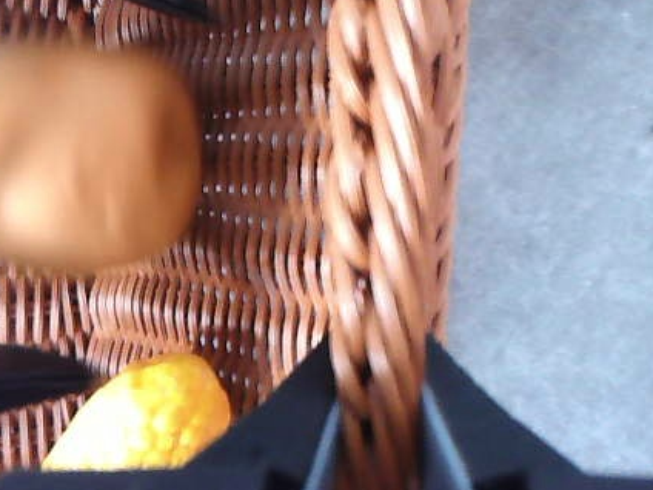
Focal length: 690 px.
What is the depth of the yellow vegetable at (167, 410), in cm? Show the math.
True size ≈ 3.9 cm
Edges: (76, 415), (230, 407)
Size in the image = √((230 - 76)² + (415 - 407)²) = 154 px
Distance from the camera = focal length × true size / size in the image = 690 × 3.9 / 154 = 17.5 cm
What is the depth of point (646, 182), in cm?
22.0
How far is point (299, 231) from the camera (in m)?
0.184
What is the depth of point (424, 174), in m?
0.102
